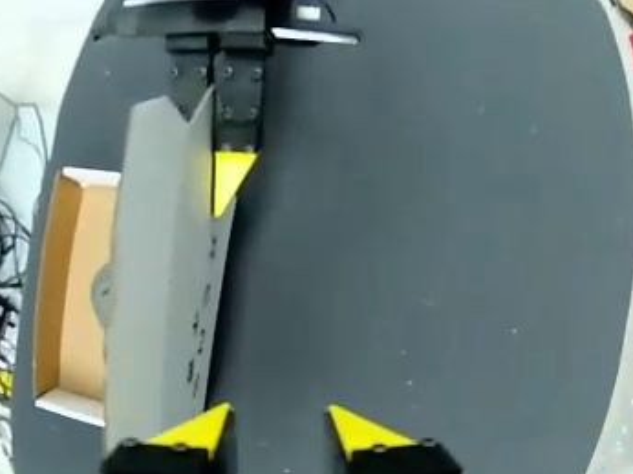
(1) depth from camera for the box at (x=53, y=290)
Reply in plain English.
Solution: The box at (x=53, y=290) sits 25.9 cm from the camera.
(2) How far off is the box at (x=53, y=290) from the spot at pixel (x=322, y=194)? Reply in plain English.
Solution: Measured in 3D, the distance from the spot at pixel (x=322, y=194) to the box at (x=53, y=290) is 24.2 cm.
(3) Checking: how far is the spot at pixel (x=414, y=268) from the spot at pixel (x=582, y=200)? Reply in plain English.
Solution: The distance from the spot at pixel (x=414, y=268) to the spot at pixel (x=582, y=200) is 24.6 cm.
(4) Tell me the distance from the viewpoint to the spot at pixel (x=414, y=268). Reply in plain English.
Solution: From the viewpoint of this photo, the spot at pixel (x=414, y=268) is 33.1 cm away.
(5) How far does the spot at pixel (x=322, y=194) lie from the point of view of this shot? Reply in plain English.
Solution: The scene depth at the spot at pixel (x=322, y=194) is 32.3 cm.
(6) How much farther off is the spot at pixel (x=582, y=200) than the spot at pixel (x=288, y=390)? Reply in plain English.
Solution: Behind the spot at pixel (x=288, y=390), at a greater camera distance, sits the spot at pixel (x=582, y=200), by 7.0 cm.
(7) How far is the spot at pixel (x=22, y=451) from me, looking through this camera? Reply in plain English.
Solution: In this image, the depth of the spot at pixel (x=22, y=451) is roughly 25.5 cm.
